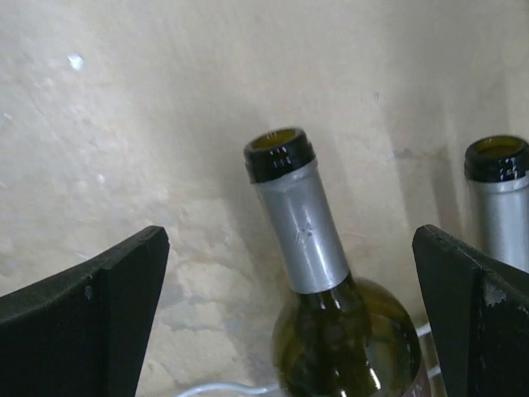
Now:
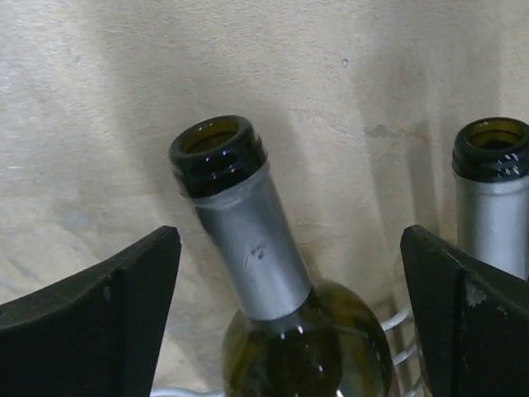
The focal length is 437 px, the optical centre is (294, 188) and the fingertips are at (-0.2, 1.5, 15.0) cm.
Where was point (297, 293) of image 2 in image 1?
[337, 271]
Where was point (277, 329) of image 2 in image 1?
[319, 302]
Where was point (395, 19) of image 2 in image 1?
[415, 63]
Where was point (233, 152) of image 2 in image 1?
[290, 149]
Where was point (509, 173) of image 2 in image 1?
[509, 174]
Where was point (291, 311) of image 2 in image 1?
[331, 286]
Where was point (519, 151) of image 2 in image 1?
[517, 156]
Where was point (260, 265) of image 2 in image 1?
[309, 241]
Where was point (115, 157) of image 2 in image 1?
[198, 167]
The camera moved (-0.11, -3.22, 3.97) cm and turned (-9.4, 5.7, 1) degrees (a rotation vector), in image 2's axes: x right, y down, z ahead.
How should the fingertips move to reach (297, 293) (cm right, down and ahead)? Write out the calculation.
Match in image 1: (337, 271)
Lens distortion: small
With the camera's turn undone = (337, 271) rotated by (9.4, -5.7, -1) degrees = (294, 198)
Disparity in y = 198 - 293 = -95 px
Pixels from centre = 198 - 188 = 10 px
Depth = (focal length * move down - pixels from centre * move ahead) / disparity = (437 * (-3.22) - 10 * 3.97) / (-95) = (-1407.14 - 39.7) / (-95) = -1446.84 / (-95) = 15.2 cm
Right of the camera = (x - centre x) * depth / focal length = (297 - 294) * 15.2 / 437 = 0.1 cm
Down from the camera = (y - centre y) * depth / focal length = (293 - 188) * 15.2 / 437 = 3.7 cm
From the fingertips = (right, down, depth) - fingertips = (0.1, 3.7, 15.2) - (-0.2, 1.5, 15.0) = (0.3, 2.2, 0.2) cm
Between the fingers? maybe
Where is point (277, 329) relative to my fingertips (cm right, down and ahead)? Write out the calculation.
Match in image 1: (319, 302)
Lens distortion: small
With the camera's turn undone = (319, 302) rotated by (9.4, -5.7, -1) degrees = (277, 228)
Disparity in y = 228 - 329 = -101 px
Pixels from centre = 228 - 188 = 40 px
Depth = (focal length * move down - pixels from centre * move ahead) / disparity = (437 * (-3.22) - 40 * 3.97) / (-101) = (-1407.14 - 158.8) / (-101) = -1565.94 / (-101) = 15.5 cm
Right of the camera = (x - centre x) * depth / focal length = (277 - 294) * 15.5 / 437 = -0.6 cm
Down from the camera = (y - centre y) * depth / focal length = (329 - 188) * 15.5 / 437 = 5.0 cm
From the fingertips = (right, down, depth) - fingertips = (-0.6, 5.0, 15.5) - (-0.2, 1.5, 15.0) = (-0.4, 3.5, 0.5) cm
Between the fingers? no
